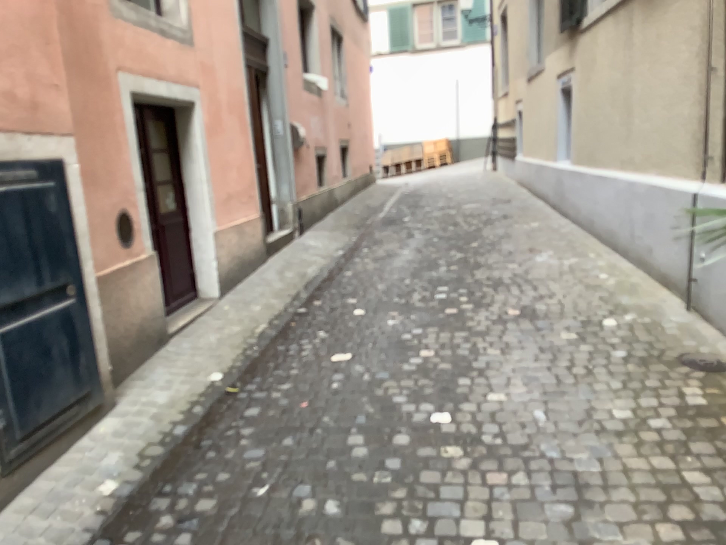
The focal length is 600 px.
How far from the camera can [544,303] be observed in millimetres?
4453

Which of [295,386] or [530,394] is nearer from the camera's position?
[530,394]

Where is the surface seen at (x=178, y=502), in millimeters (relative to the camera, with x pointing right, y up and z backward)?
(-736, -947, -2473)

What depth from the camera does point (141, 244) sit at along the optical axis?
396cm

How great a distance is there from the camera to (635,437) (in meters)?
2.64

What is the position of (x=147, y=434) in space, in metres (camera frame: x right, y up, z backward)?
(-1.05, -0.81, -3.02)

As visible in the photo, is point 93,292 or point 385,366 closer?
point 93,292

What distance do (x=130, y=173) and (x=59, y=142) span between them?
0.92 meters

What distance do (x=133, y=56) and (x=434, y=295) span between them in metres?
2.82

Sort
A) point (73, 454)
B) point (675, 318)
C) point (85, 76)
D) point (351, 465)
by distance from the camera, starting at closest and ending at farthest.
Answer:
point (351, 465)
point (73, 454)
point (85, 76)
point (675, 318)

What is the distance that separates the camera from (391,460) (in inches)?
104

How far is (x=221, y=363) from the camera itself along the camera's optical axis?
3871 millimetres

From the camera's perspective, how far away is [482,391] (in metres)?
3.19

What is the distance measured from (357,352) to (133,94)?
2320 millimetres

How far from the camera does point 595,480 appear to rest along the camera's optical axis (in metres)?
2.37

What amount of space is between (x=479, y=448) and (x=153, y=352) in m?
2.37

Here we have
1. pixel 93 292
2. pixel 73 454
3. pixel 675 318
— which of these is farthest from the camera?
pixel 675 318

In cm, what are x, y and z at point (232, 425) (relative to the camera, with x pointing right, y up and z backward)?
(-64, -78, -308)

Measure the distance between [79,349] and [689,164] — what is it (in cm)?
392

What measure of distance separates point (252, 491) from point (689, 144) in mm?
3533

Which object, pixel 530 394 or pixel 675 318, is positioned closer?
pixel 530 394

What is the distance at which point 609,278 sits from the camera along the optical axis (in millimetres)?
4961

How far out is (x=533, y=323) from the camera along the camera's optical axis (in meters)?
4.09
